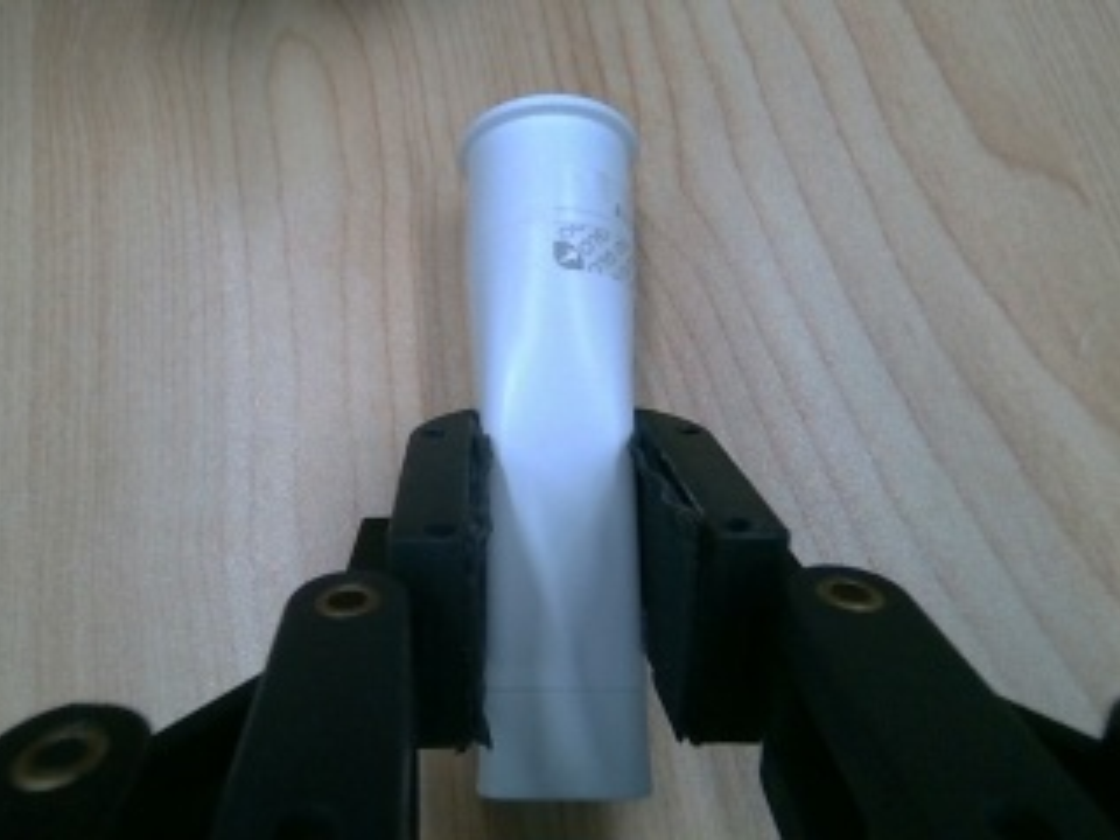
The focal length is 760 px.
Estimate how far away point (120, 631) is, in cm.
10.7
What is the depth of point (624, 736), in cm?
7.4
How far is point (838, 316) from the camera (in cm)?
12.1
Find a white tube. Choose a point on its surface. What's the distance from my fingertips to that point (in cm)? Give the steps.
Where the fingertips would meet: at (552, 464), depth ≈ 11.2 cm
White tube: at (551, 145), depth ≈ 8.5 cm
Forward = object depth - fingertip depth = 8.5 - 11.2 = -2.7 cm
Right of the fingertips ≈ -0.2 cm
Down from the fingertips ≈ -3.7 cm
Distance = √(forward² + right² + down²) = √((-2.7)² + (-0.2)² + (-3.7)²) = 4.6 cm
